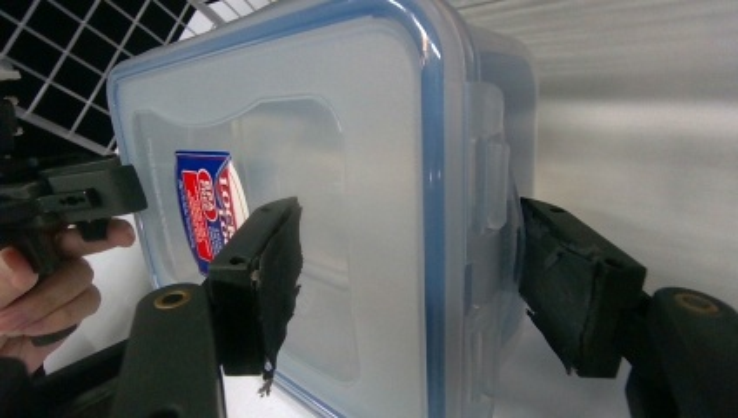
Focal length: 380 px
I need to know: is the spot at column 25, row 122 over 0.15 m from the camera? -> yes
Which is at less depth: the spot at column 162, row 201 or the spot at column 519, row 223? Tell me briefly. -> The spot at column 519, row 223.
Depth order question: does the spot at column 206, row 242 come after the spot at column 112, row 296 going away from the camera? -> no
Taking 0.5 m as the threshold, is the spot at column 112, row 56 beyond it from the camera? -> no
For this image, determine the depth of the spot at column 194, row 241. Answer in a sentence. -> Its depth is about 0.181 m.
